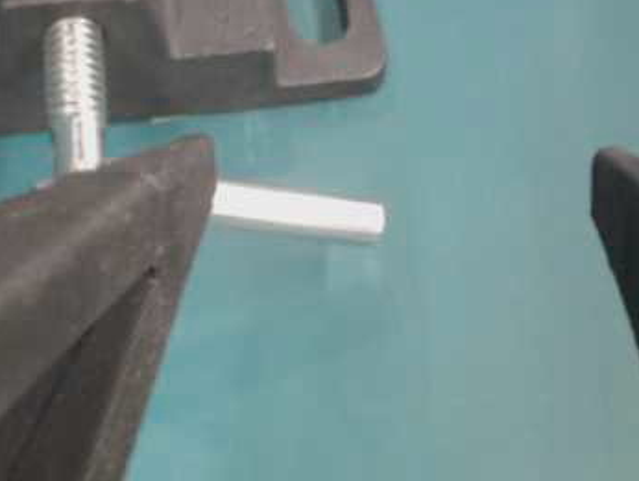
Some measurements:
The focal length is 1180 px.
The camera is twenty-eight centimetres above the work surface.
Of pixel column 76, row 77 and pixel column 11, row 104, pixel column 11, row 104 is lower.
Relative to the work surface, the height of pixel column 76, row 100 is five centimetres.
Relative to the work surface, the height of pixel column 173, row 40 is three centimetres.
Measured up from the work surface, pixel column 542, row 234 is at zero centimetres.
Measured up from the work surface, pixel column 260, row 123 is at zero centimetres.
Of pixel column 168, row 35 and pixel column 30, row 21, pixel column 30, row 21 is higher.
